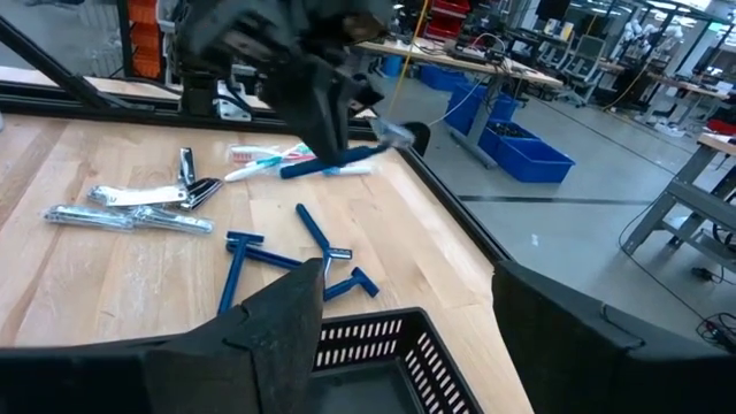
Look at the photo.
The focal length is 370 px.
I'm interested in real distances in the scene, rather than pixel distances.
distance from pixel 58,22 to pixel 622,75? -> Approximately 6.40 m.
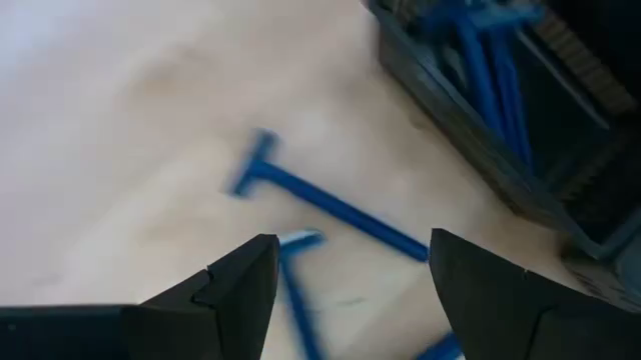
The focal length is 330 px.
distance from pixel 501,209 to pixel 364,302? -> Approximately 0.10 m.
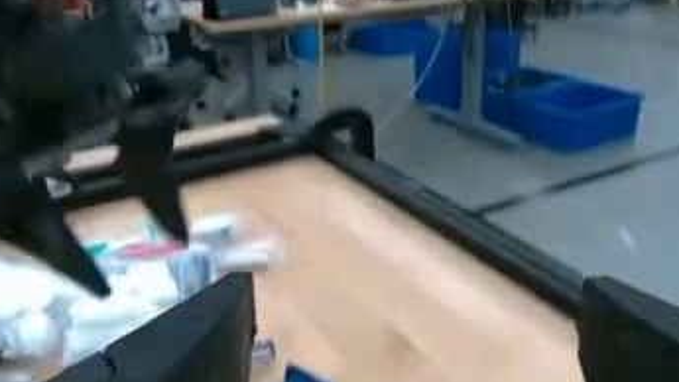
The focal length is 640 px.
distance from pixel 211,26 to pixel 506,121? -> Approximately 1.65 m.
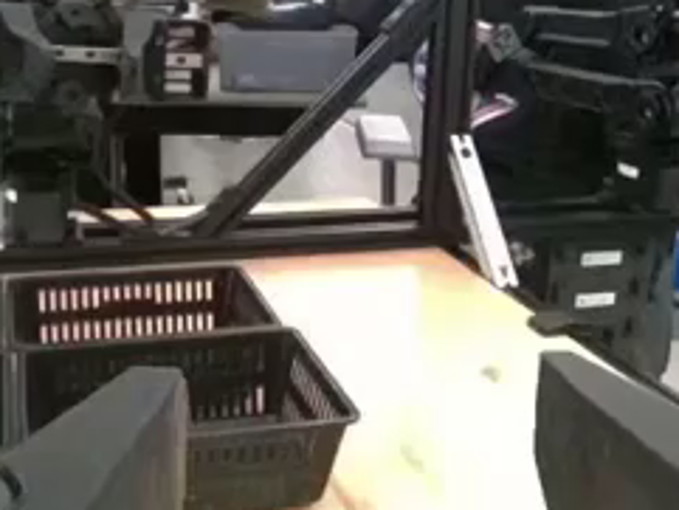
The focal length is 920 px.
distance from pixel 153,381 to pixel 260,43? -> Approximately 1.22 m.
